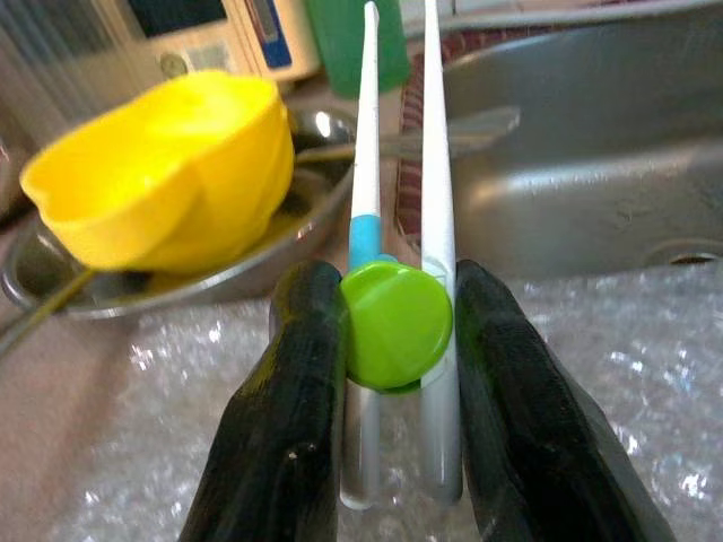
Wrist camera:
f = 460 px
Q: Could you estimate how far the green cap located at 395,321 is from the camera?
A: 0.088 m
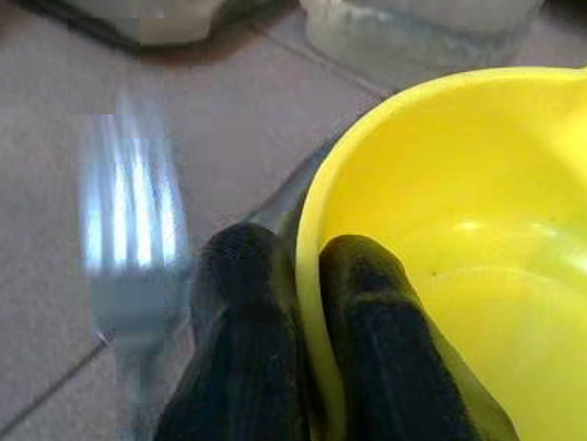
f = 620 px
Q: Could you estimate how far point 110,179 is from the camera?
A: 0.179 m
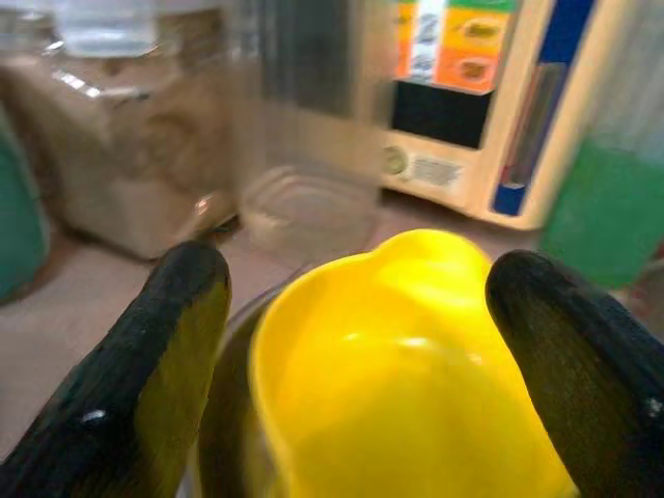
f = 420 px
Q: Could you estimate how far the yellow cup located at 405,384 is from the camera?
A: 0.177 m
